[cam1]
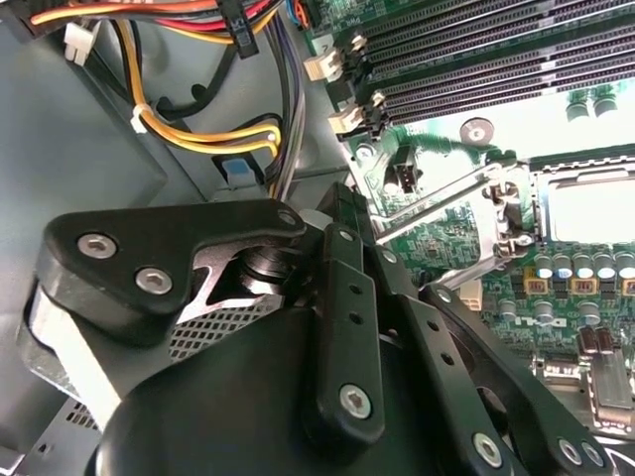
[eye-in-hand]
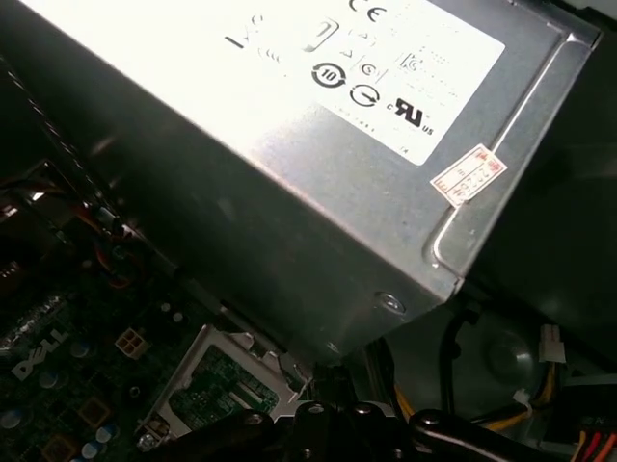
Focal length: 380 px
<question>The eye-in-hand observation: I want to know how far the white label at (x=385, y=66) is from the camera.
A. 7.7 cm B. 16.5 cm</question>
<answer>A</answer>
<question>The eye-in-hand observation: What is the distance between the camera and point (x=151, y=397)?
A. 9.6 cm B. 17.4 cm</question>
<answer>B</answer>
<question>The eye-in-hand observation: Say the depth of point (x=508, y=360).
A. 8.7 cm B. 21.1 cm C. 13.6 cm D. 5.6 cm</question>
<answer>B</answer>
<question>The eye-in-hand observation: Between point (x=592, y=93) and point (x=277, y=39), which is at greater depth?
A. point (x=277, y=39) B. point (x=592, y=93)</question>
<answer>B</answer>
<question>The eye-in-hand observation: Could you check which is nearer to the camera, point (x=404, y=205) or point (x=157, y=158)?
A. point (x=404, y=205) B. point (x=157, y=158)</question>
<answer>A</answer>
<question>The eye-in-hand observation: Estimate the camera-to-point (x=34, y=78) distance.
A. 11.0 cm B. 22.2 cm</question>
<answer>A</answer>
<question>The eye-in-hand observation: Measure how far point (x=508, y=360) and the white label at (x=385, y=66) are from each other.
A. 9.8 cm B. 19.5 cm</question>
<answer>B</answer>
